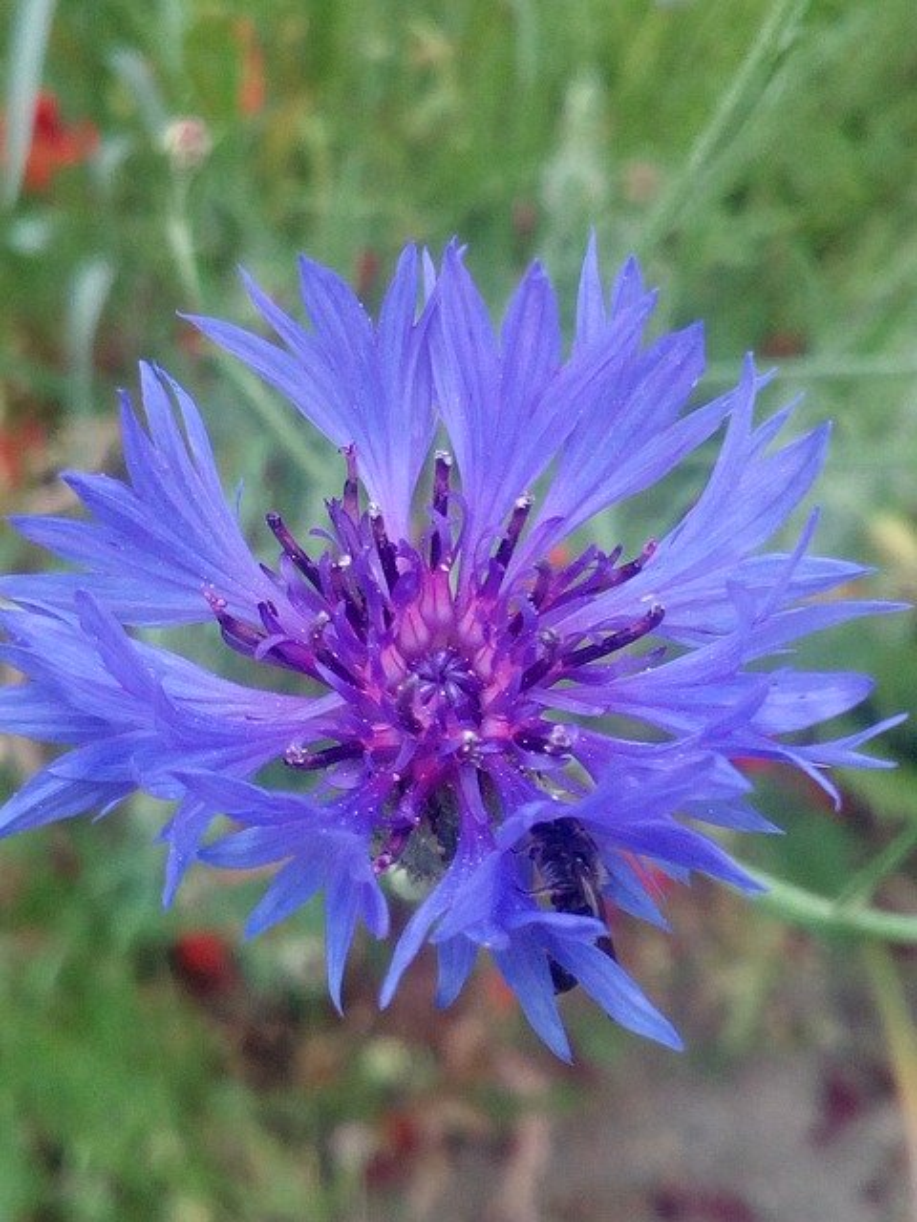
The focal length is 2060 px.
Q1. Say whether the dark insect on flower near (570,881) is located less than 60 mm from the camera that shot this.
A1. Nope.

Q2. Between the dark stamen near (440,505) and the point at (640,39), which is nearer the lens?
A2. dark stamen near (440,505)

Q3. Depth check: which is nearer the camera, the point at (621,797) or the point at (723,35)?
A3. point at (621,797)

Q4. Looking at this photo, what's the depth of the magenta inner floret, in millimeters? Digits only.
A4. 107

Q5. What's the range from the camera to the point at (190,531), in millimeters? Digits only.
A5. 101

